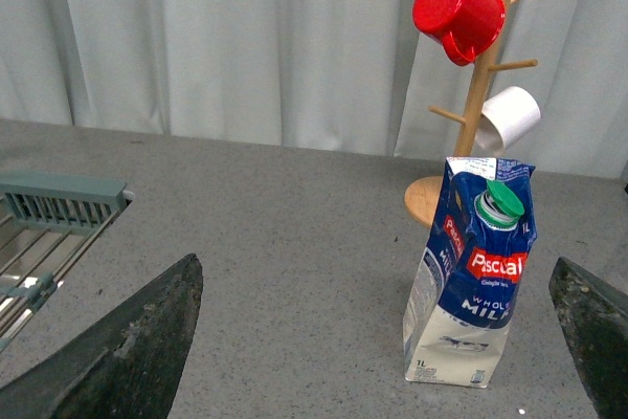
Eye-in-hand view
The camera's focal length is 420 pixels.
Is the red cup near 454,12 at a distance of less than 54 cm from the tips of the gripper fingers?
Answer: yes
